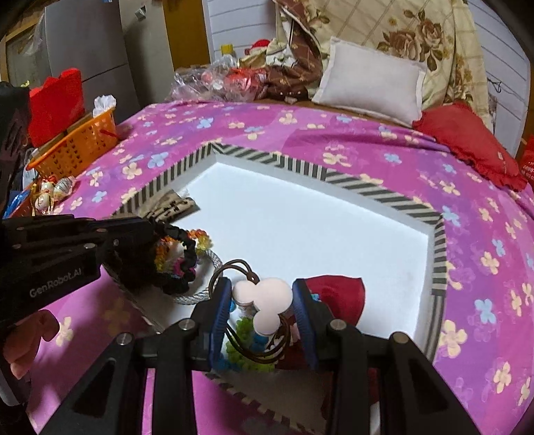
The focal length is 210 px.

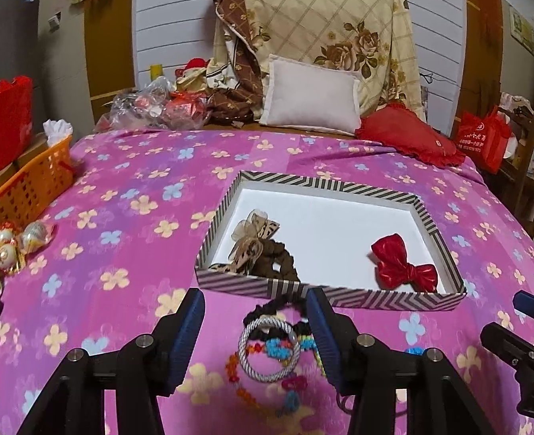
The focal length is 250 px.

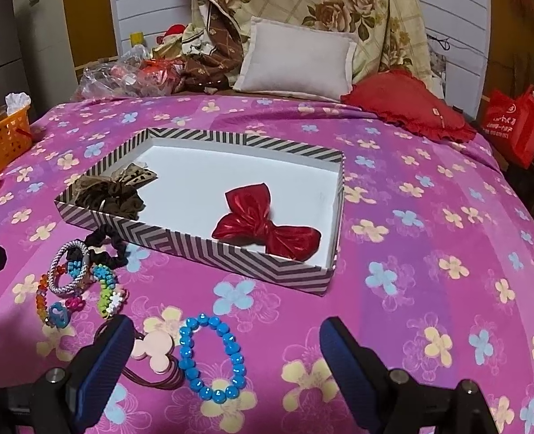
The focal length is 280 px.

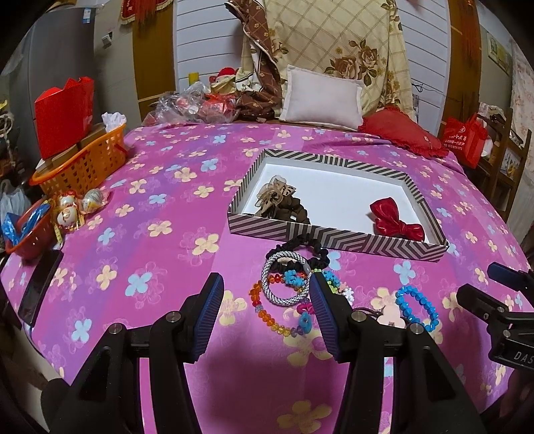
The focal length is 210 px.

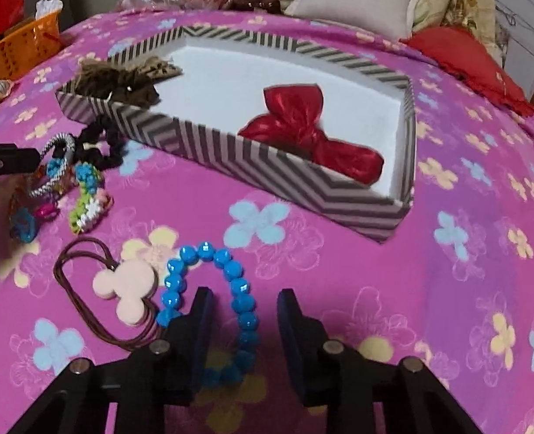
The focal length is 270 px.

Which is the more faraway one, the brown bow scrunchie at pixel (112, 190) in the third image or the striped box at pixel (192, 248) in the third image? brown bow scrunchie
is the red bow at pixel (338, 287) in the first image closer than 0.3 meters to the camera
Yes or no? Yes
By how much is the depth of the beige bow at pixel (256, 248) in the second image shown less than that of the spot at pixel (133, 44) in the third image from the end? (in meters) 0.758
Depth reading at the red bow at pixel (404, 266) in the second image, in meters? 0.270
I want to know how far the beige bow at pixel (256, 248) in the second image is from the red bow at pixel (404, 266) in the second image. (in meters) 0.188
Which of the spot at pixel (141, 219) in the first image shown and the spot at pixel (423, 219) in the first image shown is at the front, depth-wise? spot at pixel (141, 219) in the first image shown
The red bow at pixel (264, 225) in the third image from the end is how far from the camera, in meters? 0.261
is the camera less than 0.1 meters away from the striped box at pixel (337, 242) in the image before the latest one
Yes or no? No
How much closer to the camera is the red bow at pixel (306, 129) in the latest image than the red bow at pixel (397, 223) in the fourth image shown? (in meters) 0.094
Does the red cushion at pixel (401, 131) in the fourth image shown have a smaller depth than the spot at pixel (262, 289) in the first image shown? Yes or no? No
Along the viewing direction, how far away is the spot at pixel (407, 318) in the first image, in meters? 0.137
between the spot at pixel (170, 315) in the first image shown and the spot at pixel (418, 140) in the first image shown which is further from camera spot at pixel (418, 140) in the first image shown
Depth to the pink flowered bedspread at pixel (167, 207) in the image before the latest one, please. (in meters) 0.326
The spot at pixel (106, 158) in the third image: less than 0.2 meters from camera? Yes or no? No
